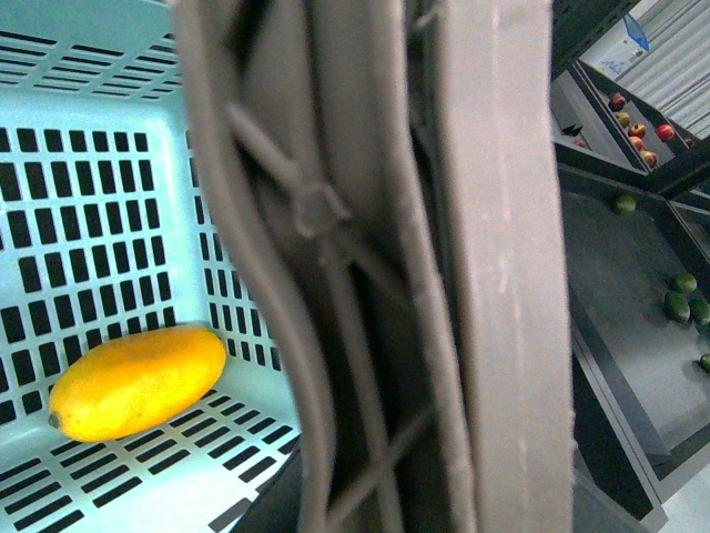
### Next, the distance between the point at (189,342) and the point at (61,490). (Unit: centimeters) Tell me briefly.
It comes to 10.5 cm.

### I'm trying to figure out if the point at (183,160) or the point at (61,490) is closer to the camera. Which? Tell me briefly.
The point at (61,490) is closer to the camera.

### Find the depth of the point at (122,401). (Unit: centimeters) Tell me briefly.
Roughly 25.7 cm from the viewpoint.

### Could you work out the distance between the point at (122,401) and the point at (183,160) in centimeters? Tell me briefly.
~16.9 cm

